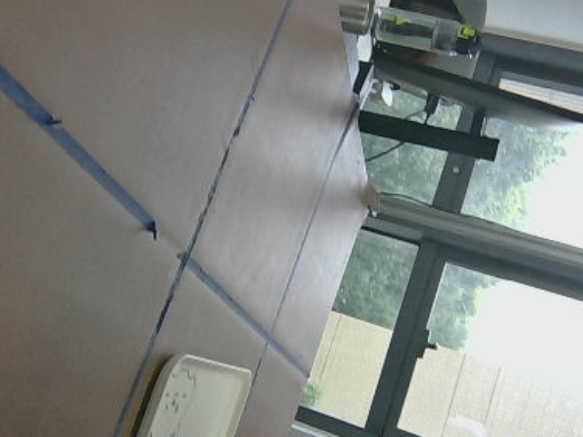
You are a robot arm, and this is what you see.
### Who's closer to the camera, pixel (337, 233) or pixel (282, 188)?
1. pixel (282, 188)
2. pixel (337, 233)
1.

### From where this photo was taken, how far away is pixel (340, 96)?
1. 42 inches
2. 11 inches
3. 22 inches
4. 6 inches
1.

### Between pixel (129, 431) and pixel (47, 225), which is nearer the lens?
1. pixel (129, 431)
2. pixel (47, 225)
2.

